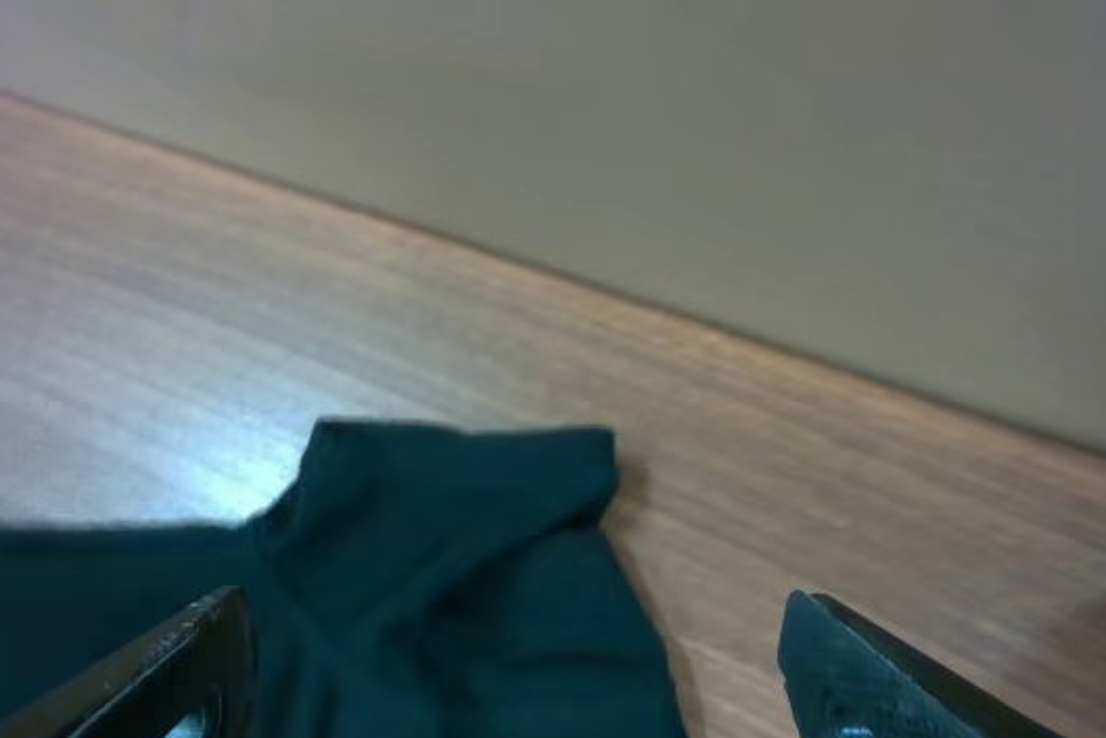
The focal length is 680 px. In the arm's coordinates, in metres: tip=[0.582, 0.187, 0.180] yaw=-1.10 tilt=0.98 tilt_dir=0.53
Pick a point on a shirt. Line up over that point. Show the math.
Shirt: pixel (435, 523)
Spot straight below the gripper: (573, 725)
Error right in the picture ≈ -0.057 m
Error up in the picture ≈ 0.077 m
Picture right, in the arm's axes = (cos(yaw), sin(yaw)) = (cos(-1.10), sin(-1.10)) = (0.454, -0.891)
Picture up, in the arm's axes = (-sin(yaw), cos(yaw)) = (0.891, 0.454)
Move = error right × picture right + error up × picture up = -0.057 × (0.454, -0.891) + 0.077 × (0.891, 0.454) = (0.043, 0.086) m
Goal = tip + move = (0.582, 0.187) + (0.043, 0.086) = (0.625, 0.273) m
Distance to move = √(0.043² + 0.086²) = 0.096 m
Lined up before moving (within 0.02 m)? 0.096 ≥ 0.02, so no
